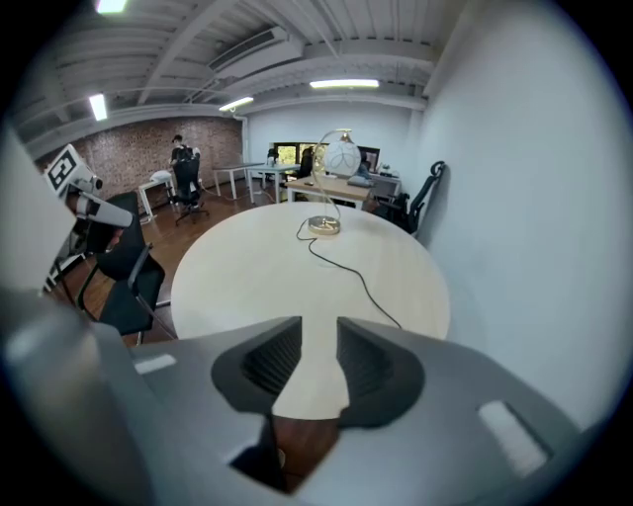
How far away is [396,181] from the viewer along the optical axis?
2.69 meters

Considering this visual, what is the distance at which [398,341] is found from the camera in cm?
6.6

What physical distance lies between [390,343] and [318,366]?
235 millimetres

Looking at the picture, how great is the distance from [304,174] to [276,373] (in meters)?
2.80

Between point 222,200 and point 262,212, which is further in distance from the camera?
point 222,200

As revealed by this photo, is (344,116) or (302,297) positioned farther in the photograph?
(344,116)

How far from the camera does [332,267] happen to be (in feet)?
1.50

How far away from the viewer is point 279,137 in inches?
156.73

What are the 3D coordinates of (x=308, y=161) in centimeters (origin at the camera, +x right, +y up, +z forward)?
(-18.4, 154.2, 241.7)

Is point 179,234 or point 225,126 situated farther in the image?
point 225,126

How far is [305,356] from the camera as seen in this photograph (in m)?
0.24

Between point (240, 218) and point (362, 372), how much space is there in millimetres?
777

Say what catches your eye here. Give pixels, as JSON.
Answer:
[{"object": "pale wall", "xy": [534, 199]}]

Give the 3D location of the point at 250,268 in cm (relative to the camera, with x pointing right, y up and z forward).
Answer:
(-20.5, -6.0, 42.5)

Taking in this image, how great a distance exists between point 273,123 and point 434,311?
565.1 centimetres

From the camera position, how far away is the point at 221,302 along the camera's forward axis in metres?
0.32

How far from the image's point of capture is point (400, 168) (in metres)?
3.15

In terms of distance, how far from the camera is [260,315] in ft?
1.00
